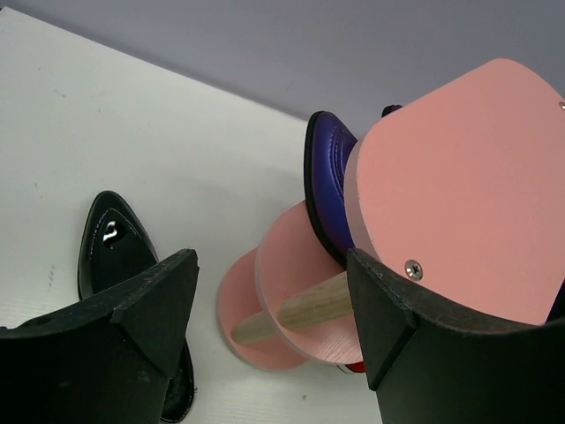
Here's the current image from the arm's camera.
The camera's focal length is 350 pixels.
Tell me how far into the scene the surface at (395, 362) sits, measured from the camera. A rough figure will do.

90 millimetres

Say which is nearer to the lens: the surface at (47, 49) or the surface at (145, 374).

the surface at (145, 374)

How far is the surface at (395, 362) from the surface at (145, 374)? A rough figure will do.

68 millimetres

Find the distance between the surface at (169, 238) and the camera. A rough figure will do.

505 millimetres

